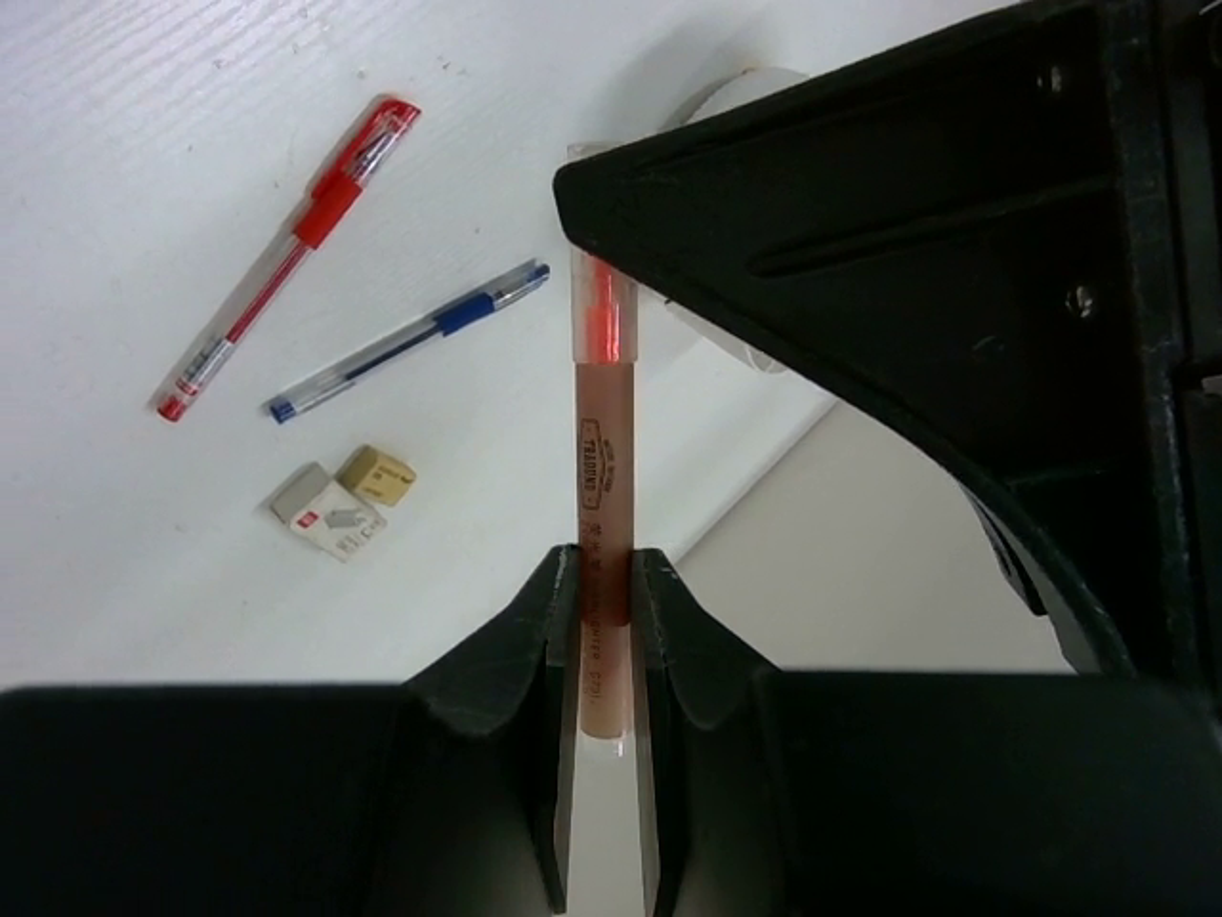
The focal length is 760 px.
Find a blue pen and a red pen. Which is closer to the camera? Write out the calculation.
Blue pen: at (503, 291), depth ≈ 36.3 cm
Red pen: at (358, 161), depth ≈ 27.1 cm
Depths: 27.1 < 36.3
Closer to the camera: red pen
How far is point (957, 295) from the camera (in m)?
0.11
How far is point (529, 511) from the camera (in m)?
0.51
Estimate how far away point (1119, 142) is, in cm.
9.0
